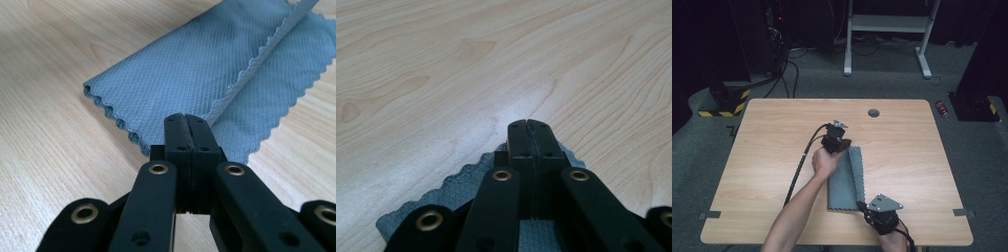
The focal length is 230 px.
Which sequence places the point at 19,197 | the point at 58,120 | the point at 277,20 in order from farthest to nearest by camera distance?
1. the point at 277,20
2. the point at 58,120
3. the point at 19,197

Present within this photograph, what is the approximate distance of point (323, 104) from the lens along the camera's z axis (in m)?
0.172

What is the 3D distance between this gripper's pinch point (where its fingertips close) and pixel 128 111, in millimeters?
63

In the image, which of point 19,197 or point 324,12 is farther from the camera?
point 324,12

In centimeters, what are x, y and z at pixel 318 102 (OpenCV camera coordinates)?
(11.4, -1.8, 17.3)

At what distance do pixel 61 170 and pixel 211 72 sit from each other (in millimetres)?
134

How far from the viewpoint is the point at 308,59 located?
20.2 centimetres

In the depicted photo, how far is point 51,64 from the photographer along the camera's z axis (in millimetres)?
194

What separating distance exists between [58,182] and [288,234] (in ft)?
0.407

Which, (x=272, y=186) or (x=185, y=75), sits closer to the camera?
(x=272, y=186)

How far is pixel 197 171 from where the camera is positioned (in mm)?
78

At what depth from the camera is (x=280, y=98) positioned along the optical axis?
173mm

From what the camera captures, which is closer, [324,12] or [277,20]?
[277,20]

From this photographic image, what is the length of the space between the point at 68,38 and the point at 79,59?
3.6 centimetres

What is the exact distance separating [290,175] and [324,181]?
0.066 feet

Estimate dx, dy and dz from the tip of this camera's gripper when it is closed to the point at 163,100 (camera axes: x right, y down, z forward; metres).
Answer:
(-0.011, -0.026, 0.058)

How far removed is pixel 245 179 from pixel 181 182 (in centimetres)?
2.2

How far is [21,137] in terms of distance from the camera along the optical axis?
0.492 ft

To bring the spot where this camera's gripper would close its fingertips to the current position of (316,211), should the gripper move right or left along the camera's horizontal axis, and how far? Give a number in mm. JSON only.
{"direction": "right", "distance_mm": 30}

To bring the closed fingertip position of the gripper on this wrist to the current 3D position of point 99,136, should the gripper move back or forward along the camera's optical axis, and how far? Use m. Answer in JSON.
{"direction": "forward", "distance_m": 0.040}

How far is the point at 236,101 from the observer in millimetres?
171

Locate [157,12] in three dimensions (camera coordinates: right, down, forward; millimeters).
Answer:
(-11, -122, 245)

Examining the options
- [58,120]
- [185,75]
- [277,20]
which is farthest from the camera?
[277,20]

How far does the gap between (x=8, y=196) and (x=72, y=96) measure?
80 millimetres

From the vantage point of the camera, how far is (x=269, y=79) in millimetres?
185

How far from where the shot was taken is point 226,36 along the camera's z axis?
0.217 m

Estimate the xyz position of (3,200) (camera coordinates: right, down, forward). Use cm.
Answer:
(-9.3, 4.2, 12.6)
